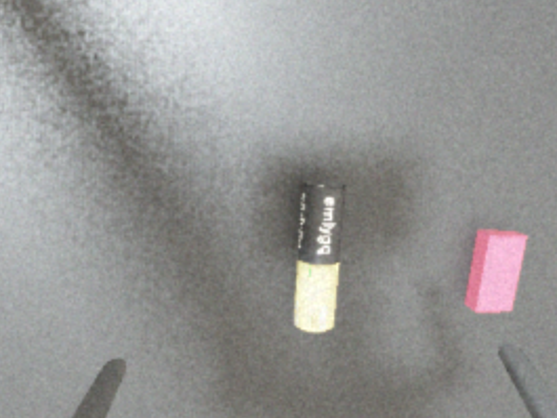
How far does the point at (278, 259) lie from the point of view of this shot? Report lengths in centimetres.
22.1 centimeters
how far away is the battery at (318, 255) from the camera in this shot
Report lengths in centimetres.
20.5 centimeters
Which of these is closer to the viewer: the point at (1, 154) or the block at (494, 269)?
The point at (1, 154)
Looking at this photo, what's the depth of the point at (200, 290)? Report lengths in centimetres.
21.8 centimeters
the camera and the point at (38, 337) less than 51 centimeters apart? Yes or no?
Yes
